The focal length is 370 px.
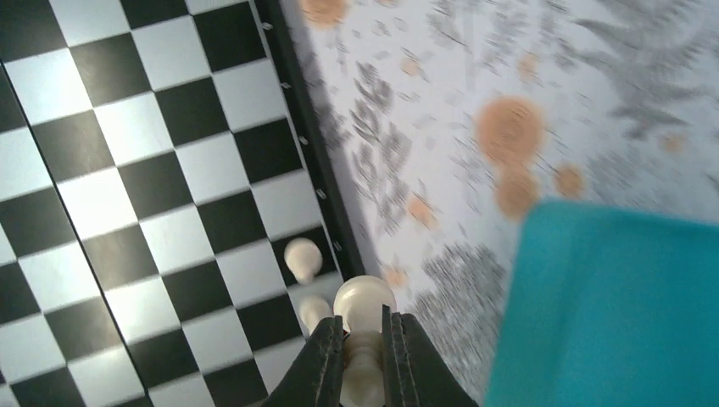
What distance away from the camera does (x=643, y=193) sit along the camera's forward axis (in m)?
0.254

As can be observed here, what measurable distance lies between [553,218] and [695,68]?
0.155 metres

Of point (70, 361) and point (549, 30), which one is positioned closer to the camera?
point (70, 361)

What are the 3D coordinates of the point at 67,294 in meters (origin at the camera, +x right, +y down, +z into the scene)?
(-0.161, 0.048, 0.197)

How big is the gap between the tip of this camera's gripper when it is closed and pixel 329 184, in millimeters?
124

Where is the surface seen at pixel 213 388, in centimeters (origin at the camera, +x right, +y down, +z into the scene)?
(-8.8, 10.8, 21.5)

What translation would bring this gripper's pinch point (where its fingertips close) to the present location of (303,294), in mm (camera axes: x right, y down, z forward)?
(-36, 18, 119)

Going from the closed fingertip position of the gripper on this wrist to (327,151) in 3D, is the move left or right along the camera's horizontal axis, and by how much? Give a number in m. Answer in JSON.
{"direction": "left", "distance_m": 0.022}

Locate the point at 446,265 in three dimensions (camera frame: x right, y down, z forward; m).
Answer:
(0.057, 0.039, 0.241)

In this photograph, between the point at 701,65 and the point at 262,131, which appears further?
the point at 701,65

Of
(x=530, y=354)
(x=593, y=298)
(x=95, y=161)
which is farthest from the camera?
(x=593, y=298)

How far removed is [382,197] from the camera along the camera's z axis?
0.757ft

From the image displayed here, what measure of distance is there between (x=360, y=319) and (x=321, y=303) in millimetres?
116

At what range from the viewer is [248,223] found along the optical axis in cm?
20.5

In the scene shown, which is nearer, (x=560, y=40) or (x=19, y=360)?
(x=19, y=360)

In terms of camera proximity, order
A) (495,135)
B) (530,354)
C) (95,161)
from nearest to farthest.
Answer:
(95,161)
(530,354)
(495,135)

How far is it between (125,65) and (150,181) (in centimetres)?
6.1

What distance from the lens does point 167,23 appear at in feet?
0.619

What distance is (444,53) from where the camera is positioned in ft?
0.738

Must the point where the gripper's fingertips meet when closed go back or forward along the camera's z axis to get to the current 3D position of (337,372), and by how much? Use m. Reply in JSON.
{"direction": "back", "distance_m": 0.020}

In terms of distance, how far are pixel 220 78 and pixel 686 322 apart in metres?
0.359

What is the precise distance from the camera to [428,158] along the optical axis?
0.231 metres

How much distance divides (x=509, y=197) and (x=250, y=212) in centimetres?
16.5

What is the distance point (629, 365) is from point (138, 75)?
14.76 inches

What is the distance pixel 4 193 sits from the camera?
0.188 m

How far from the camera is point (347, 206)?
22.8 centimetres

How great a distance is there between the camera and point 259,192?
204 millimetres
